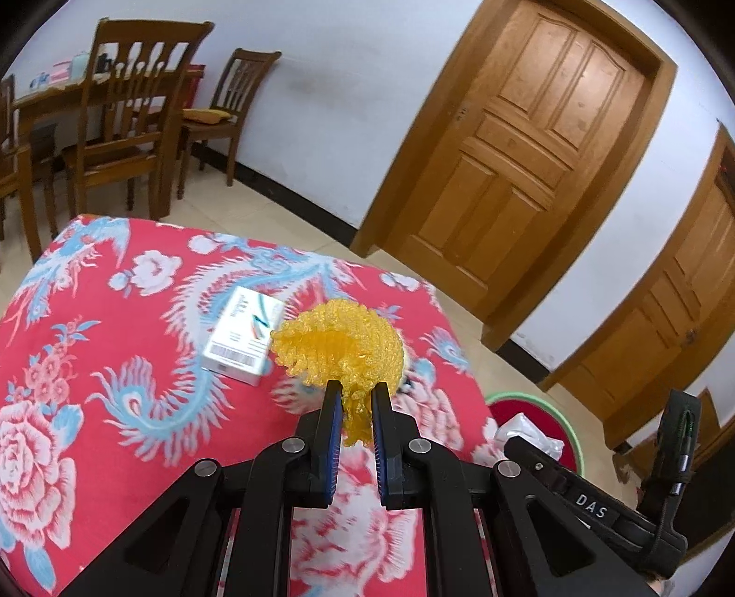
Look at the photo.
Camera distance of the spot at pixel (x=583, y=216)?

Approximately 1028 millimetres

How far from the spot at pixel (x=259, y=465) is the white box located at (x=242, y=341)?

Approximately 175 millimetres

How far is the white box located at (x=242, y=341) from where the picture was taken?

Approximately 219 millimetres

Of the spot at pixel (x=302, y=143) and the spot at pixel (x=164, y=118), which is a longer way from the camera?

The spot at pixel (x=302, y=143)

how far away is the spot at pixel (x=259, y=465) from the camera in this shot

Approximately 61 millimetres

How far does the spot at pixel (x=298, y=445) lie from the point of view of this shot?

Approximately 71 millimetres

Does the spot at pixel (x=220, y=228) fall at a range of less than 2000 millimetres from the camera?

Yes

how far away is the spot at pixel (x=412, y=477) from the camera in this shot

Approximately 66 millimetres

